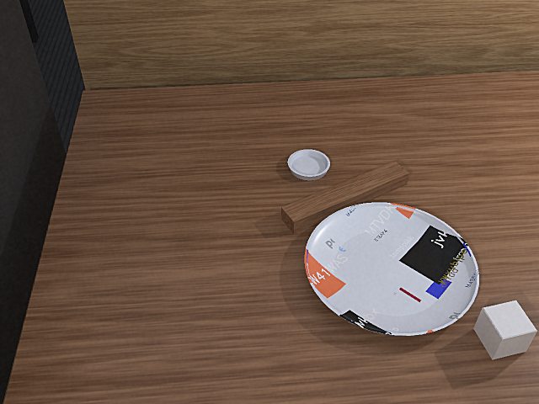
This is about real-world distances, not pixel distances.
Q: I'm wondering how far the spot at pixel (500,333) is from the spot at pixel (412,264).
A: Approx. 6 in
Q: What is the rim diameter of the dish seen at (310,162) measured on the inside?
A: Approx. 2 in
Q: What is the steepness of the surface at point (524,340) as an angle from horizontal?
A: Approx. 90 degrees
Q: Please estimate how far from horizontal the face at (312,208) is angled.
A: Approx. 0 degrees
